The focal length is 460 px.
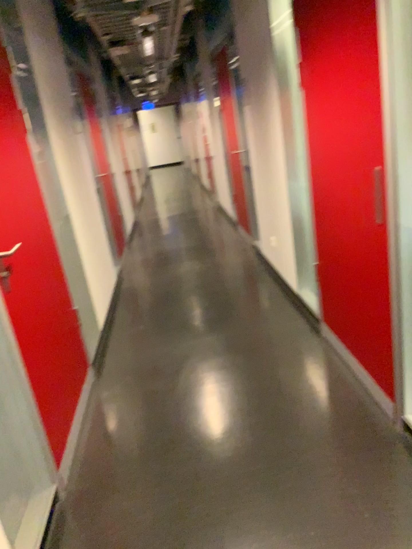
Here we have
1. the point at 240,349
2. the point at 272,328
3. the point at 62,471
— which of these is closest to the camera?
the point at 62,471

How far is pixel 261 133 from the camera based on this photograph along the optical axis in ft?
11.3

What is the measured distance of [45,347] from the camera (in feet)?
7.24

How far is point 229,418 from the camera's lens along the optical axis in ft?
7.54

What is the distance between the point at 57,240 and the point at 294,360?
1.71 m

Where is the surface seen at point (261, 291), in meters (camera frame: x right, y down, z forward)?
(0.48, 0.19, 3.86)

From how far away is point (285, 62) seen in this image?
2.48 metres

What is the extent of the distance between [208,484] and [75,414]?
97cm

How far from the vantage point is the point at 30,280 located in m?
2.18

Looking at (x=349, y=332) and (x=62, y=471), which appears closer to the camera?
(x=62, y=471)

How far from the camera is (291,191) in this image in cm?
313

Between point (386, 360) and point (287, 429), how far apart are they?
1.85 feet

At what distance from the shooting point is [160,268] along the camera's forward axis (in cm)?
493

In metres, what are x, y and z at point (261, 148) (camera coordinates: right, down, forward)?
(0.44, -0.93, 3.54)

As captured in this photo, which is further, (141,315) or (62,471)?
(141,315)

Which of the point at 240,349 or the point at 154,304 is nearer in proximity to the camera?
the point at 240,349

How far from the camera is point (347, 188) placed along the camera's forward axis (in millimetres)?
2023

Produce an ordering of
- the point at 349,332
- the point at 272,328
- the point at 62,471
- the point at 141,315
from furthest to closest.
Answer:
1. the point at 141,315
2. the point at 272,328
3. the point at 349,332
4. the point at 62,471

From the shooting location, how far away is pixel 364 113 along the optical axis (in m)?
1.73

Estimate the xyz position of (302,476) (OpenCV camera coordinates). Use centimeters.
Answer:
(39, 84, 185)

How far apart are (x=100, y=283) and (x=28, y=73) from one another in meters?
1.86

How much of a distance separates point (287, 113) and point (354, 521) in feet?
7.34

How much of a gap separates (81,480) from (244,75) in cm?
296
